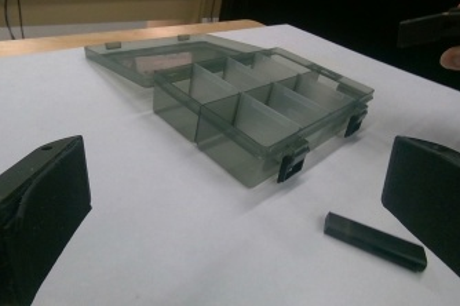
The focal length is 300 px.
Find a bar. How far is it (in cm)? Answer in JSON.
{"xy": [373, 240], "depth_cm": 19.3}
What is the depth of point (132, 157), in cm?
23.2
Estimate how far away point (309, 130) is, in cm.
23.1
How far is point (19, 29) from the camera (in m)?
1.340
